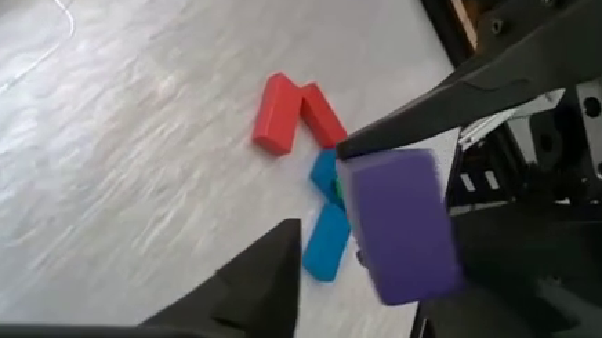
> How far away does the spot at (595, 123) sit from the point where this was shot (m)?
0.134 meters.
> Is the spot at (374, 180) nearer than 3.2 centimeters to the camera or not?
No.
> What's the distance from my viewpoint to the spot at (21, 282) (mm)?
215 millimeters.
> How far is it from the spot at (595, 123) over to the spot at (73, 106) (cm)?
24.5 centimeters.
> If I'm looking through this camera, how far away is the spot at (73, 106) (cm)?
24.8 centimeters.
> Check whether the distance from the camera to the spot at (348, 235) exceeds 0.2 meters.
Yes.
